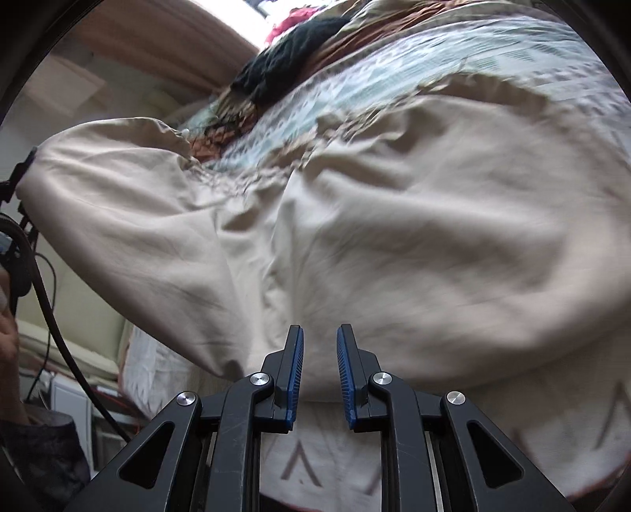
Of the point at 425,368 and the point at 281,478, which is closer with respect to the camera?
the point at 425,368

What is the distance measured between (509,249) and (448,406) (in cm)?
10.1

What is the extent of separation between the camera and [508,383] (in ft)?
0.318

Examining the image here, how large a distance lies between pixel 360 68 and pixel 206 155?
0.692 meters

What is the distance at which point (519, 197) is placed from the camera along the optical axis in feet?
0.376

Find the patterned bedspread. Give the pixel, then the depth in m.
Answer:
[394,79], 0.310 m

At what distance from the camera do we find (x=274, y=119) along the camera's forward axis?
58.7 cm

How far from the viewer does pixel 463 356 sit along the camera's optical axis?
0.106 metres

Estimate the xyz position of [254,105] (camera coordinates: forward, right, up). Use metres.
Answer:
(0.731, -0.240, 0.620)

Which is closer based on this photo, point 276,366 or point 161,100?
point 276,366

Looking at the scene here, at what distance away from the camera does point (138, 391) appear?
42.0 cm

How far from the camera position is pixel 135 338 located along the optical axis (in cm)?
58.7

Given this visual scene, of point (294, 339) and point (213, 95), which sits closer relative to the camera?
point (294, 339)

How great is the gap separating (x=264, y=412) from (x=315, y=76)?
769 millimetres

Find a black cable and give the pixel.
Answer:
(51, 315)

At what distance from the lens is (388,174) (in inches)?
7.59

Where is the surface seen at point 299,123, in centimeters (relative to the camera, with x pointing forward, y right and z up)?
(45.2, -4.0, 32.0)

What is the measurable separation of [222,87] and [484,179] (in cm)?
170.3

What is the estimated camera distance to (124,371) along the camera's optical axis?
570 millimetres
